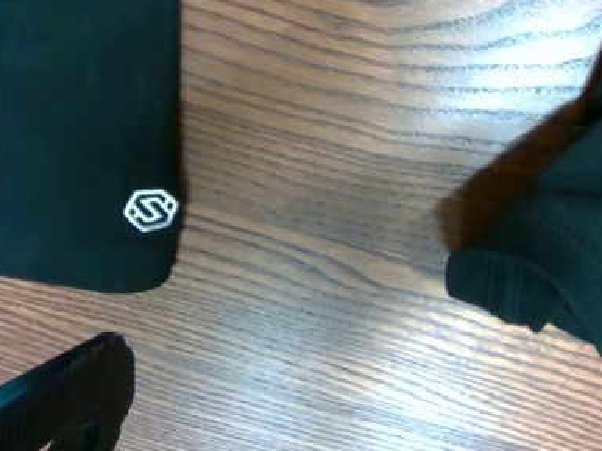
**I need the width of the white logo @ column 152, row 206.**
18 mm

